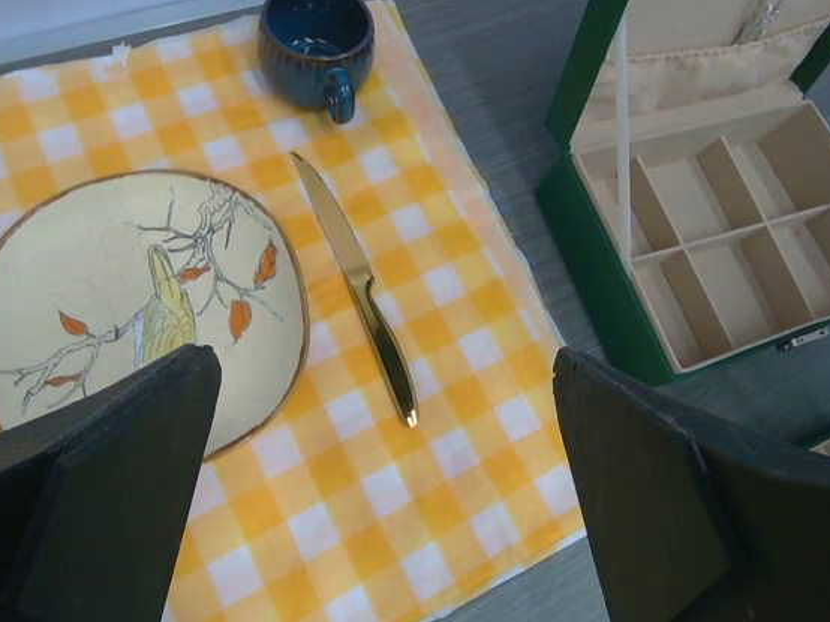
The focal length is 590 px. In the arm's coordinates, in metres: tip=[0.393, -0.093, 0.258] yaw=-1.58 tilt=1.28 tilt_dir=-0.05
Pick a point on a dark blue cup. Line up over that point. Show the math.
Dark blue cup: at (316, 30)
Spot straight below the gripper: (335, 465)
Gap right in the picture: about -0.026 m
Gap up in the picture: about 0.317 m
Picture right, in the arm's axes = (cos(yaw), sin(yaw)) = (cos(-1.58), sin(-1.58)) = (-0.009, -1.000)
Picture up, in the arm's axes = (-sin(yaw), cos(yaw)) = (1.000, -0.009)
Move = gap right * picture right + gap up * picture up = -0.026 * (-0.009, -1.000) + 0.317 * (1.000, -0.009) = (0.317, 0.023) m
Goal = tip + move = (0.393, -0.093) + (0.317, 0.023) = (0.710, -0.070) m
Length of the move = sqrt(0.317^2 + 0.023^2) = 0.318 m
Lined up to begin with (within 0.02 m)? 0.318 >= 0.02, so no
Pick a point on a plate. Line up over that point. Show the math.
Plate: at (134, 267)
Spot straight below the gripper: (335, 465)
Gap right in the picture: about -0.134 m
Gap up in the picture: about 0.121 m
Picture right, in the arm's axes = (cos(yaw), sin(yaw)) = (cos(-1.58), sin(-1.58)) = (-0.009, -1.000)
Picture up, in the arm's axes = (-sin(yaw), cos(yaw)) = (1.000, -0.009)
Move = gap right * picture right + gap up * picture up = -0.134 * (-0.009, -1.000) + 0.121 * (1.000, -0.009) = (0.122, 0.133) m
Goal = tip + move = (0.393, -0.093) + (0.122, 0.133) = (0.515, 0.040) m
Length of the move = sqrt(0.122^2 + 0.133^2) = 0.180 m
Lined up to begin with (within 0.02 m)? 0.180 >= 0.02, so no
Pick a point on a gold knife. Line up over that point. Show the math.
Gold knife: at (346, 249)
Spot straight below the gripper: (335, 465)
Gap right in the picture: about 0.004 m
Gap up in the picture: about 0.146 m
Picture right, in the arm's axes = (cos(yaw), sin(yaw)) = (cos(-1.58), sin(-1.58)) = (-0.009, -1.000)
Picture up, in the arm's axes = (-sin(yaw), cos(yaw)) = (1.000, -0.009)
Move = gap right * picture right + gap up * picture up = 0.004 * (-0.009, -1.000) + 0.146 * (1.000, -0.009) = (0.146, -0.005) m
Goal = tip + move = (0.393, -0.093) + (0.146, -0.005) = (0.539, -0.098) m
Length of the move = sqrt(0.146^2 + (-0.005)^2) = 0.146 m
Lined up to begin with (within 0.02 m)? 0.146 >= 0.02, so no
